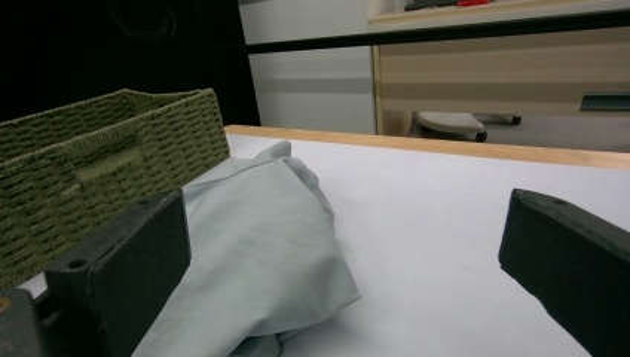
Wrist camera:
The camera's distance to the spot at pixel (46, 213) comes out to 34.7cm.
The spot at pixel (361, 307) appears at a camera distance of 25.1cm.
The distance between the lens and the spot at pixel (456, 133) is 187.2cm.
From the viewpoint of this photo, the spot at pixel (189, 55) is 167.3cm away.
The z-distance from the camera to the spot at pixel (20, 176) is 32.4cm.
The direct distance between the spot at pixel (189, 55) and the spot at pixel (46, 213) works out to 153.1cm.
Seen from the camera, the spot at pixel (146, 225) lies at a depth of 7.2cm.
